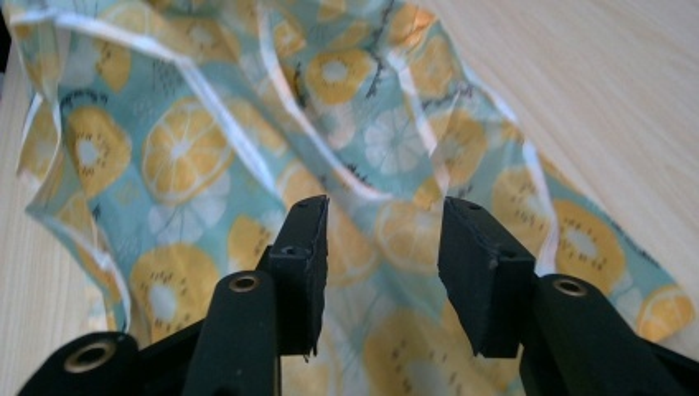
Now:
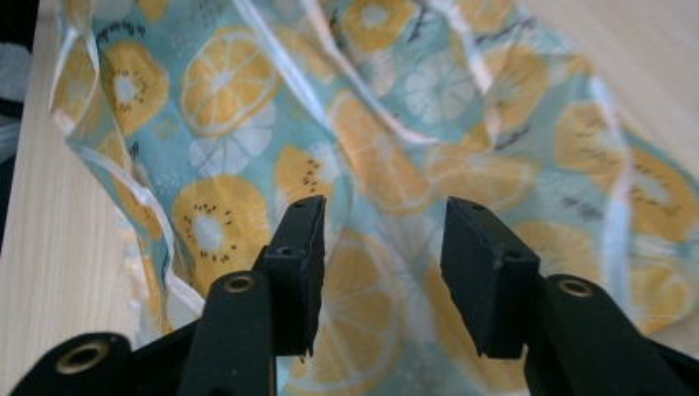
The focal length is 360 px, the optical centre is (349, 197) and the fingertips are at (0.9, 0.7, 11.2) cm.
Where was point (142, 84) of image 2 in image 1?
[105, 148]
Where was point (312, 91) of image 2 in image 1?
[264, 163]
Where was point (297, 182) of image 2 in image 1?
[249, 251]
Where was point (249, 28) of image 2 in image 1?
[204, 105]
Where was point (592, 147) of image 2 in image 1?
[524, 210]
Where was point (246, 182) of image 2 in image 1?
[201, 251]
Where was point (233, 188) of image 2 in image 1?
[189, 257]
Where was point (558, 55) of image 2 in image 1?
[494, 121]
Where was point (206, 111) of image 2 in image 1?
[166, 178]
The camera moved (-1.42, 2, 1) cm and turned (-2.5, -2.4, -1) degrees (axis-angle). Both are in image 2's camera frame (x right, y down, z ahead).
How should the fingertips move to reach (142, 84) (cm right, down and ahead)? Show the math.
In image 1: (105, 148)
Lens distortion: small
Without the rotation = (105, 148) rotated by (2.5, 2.4, 1) degrees = (126, 129)
Shift in y = 129 − 84 = 45 px
Pixels from centre = 129 − 197 = -68 px
Depth = (focal length × move down − pixels from centre × move ahead) / shift = (360 × 2 − (-68) × 1) / 45 = (720 − (-68)) / 45 = 788 / 45 = 17.5 cm
Right of the camera = (x − centre x) × depth / focal length = (142 − 349) × 17.5 / 360 = -10.1 cm
Down from the camera = (y − centre y) × depth / focal length = (84 − 197) × 17.5 / 360 = -5.5 cm
Offset = (right, down, depth) − fingertips = (-10.1, -5.5, 17.5) − (0.9, 0.7, 11.2) = (-11.0, -6.2, 6.3) cm
If I closed now, would that point be between the fingertips? no
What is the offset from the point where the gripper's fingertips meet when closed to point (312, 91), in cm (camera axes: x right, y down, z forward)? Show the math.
In image 1: (264, 163)
Lens distortion: small
Without the rotation = (264, 163) rotated by (2.5, 2.4, 1) degrees = (280, 146)
Shift in y = 146 − 91 = 55 px
Pixels from centre = 146 − 197 = -51 px
Depth = (focal length × move down − pixels from centre × move ahead) / shift = (360 × 2 − (-51) × 1) / 55 = (720 − (-51)) / 55 = 771 / 55 = 14.0 cm
Right of the camera = (x − centre x) × depth / focal length = (312 − 349) × 14.0 / 360 = -1.4 cm
Down from the camera = (y − centre y) × depth / focal length = (91 − 197) × 14.0 / 360 = -4.1 cm
Offset = (right, down, depth) − fingertips = (-1.4, -4.1, 14.0) − (0.9, 0.7, 11.2) = (-2.3, -4.8, 2.8) cm
If I closed now, would that point be between the fingertips? no
